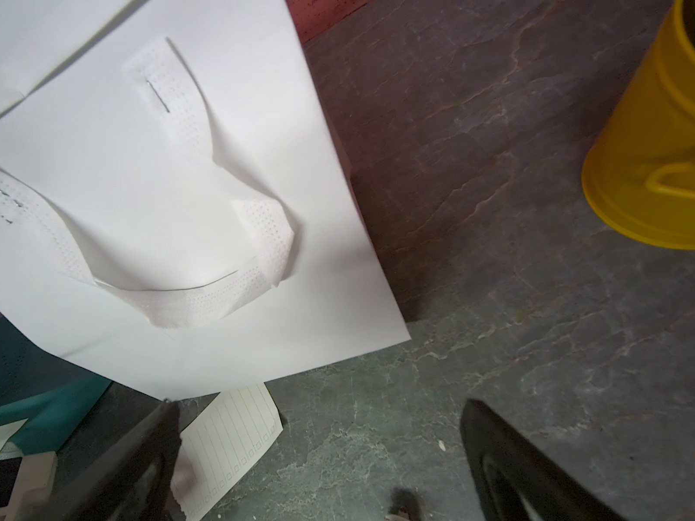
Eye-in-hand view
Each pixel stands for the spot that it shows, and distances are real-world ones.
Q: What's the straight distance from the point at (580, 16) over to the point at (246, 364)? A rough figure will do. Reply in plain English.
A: The point at (580, 16) and the point at (246, 364) are 37 centimetres apart.
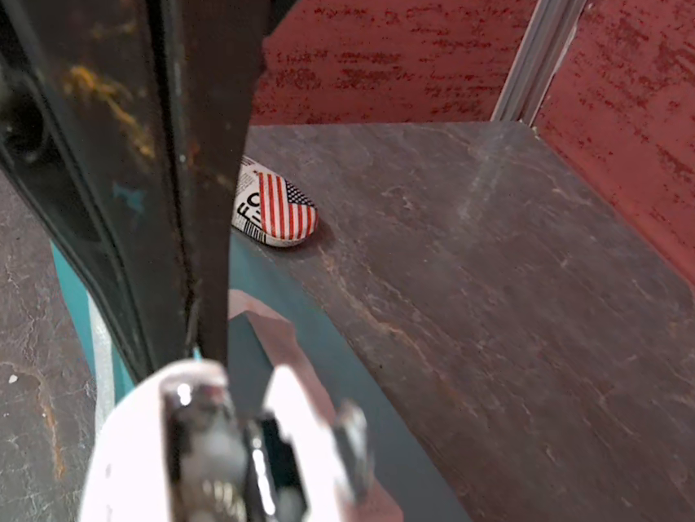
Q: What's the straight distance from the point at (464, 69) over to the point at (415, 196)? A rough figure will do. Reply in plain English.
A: The point at (464, 69) and the point at (415, 196) are 23 centimetres apart.
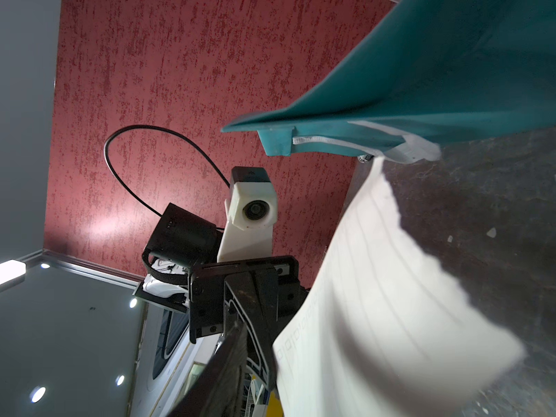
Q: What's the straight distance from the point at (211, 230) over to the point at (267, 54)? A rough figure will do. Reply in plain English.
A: The point at (211, 230) and the point at (267, 54) are 60 centimetres apart.
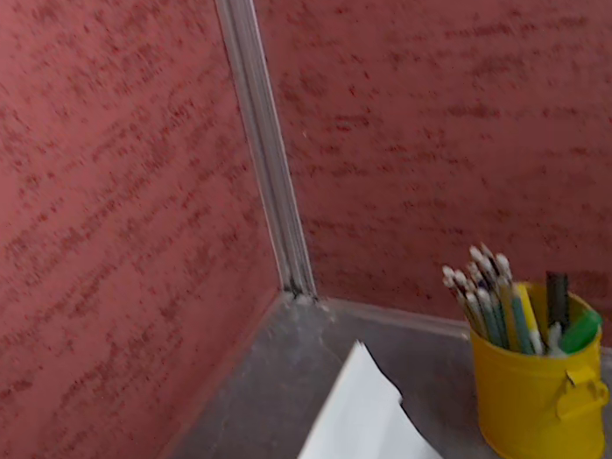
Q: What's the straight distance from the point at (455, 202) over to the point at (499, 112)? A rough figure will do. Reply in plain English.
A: The point at (455, 202) and the point at (499, 112) are 12 centimetres apart.
